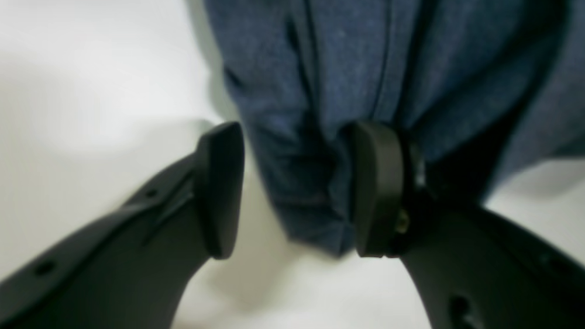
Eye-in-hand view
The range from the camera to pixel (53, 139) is 5.5 inches.
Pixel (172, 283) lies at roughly 3.3 inches from the camera.
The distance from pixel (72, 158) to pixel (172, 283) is 3.6 inches.
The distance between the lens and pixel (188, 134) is 5.4 inches.
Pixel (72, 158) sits 5.5 inches from the camera.
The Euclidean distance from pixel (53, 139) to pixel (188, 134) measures 2.3 inches.
